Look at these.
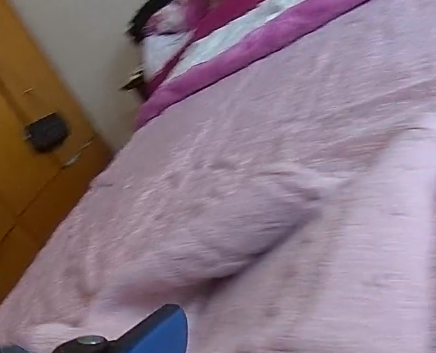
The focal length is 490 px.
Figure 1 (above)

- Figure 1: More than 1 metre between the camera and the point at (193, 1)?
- Yes
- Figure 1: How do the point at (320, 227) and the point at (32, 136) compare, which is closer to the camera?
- The point at (320, 227)
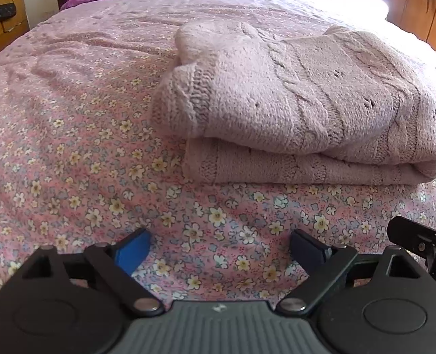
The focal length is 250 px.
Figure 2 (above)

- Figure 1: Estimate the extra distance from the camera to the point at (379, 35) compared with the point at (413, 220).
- 0.50 metres
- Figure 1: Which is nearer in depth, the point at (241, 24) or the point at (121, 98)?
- The point at (241, 24)
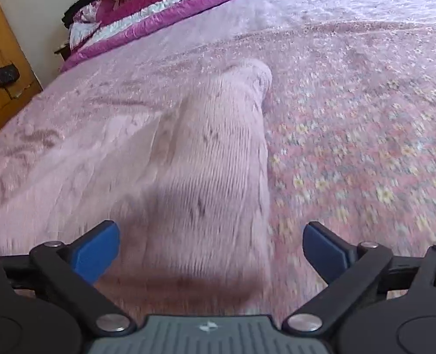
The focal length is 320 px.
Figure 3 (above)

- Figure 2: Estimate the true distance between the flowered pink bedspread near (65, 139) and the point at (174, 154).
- 0.09 metres
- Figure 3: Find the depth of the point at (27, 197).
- 0.23 metres
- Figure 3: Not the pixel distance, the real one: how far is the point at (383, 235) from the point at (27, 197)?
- 0.26 metres
